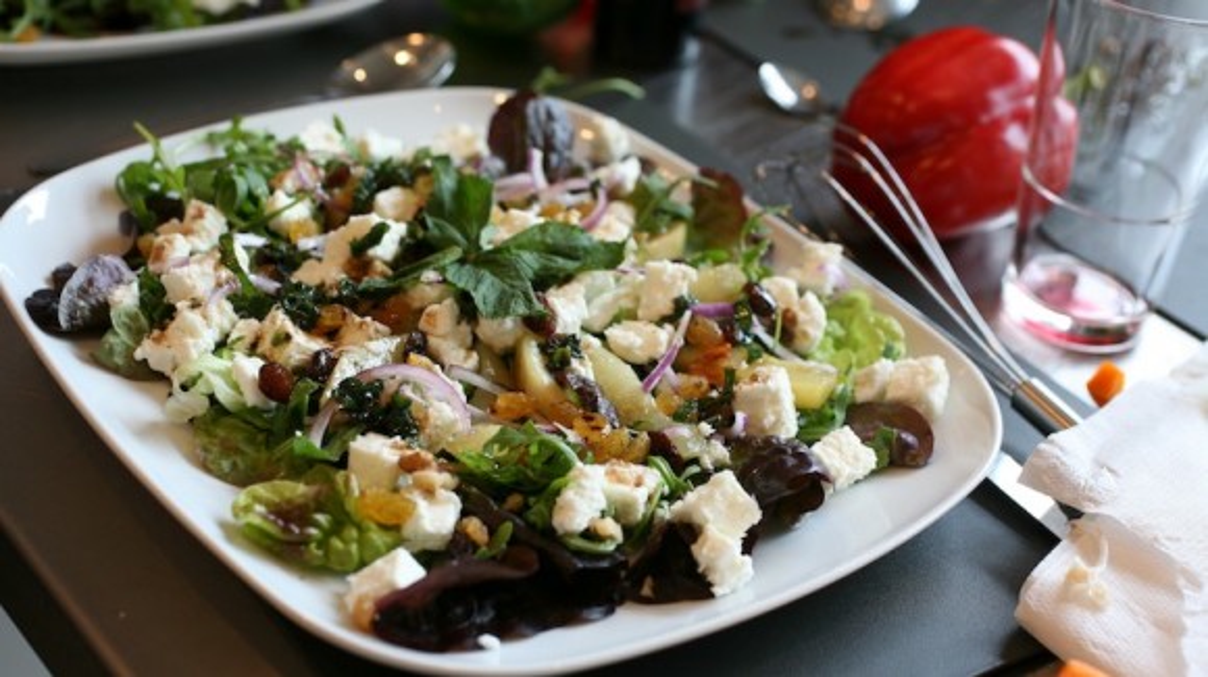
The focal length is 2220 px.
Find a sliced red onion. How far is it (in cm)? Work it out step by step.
Position in the image: (667, 355)
Edges: (646, 390), (690, 311)
Span in the image = √((690 − 646)² + (390 − 311)²) = 90 px
Physical span ≈ 2.9 cm
Depth = focal length × physical span ÷ span in the image = 2220 × 2.9 ÷ 90 = 71.5 cm
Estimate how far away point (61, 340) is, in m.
0.70
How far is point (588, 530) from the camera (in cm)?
63.6
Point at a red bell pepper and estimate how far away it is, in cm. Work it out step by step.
Position in the image: (957, 126)
Edges: (840, 117), (1073, 132)
Span in the image = √((1073 − 840)² + (132 − 117)²) = 233 px
Physical span ≈ 8.9 cm
Depth = focal length × physical span ÷ span in the image = 2220 × 8.9 ÷ 233 = 84.8 cm
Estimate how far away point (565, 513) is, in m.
0.63
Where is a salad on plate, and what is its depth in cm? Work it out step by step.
Position in the image: (494, 365)
Edges: (32, 296), (932, 446)
Span in the image = √((932 − 32)² + (446 − 296)²) = 912 px
Physical span ≈ 28.9 cm
Depth = focal length × physical span ÷ span in the image = 2220 × 28.9 ÷ 912 = 70.3 cm
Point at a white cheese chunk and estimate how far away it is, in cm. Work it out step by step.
Position in the image: (719, 530)
Edges: (713, 475), (727, 592)
Span in the image = √((727 − 713)² + (592 − 475)²) = 118 px
Physical span ≈ 3.4 cm
Depth = focal length × physical span ÷ span in the image = 2220 × 3.4 ÷ 118 = 64.0 cm
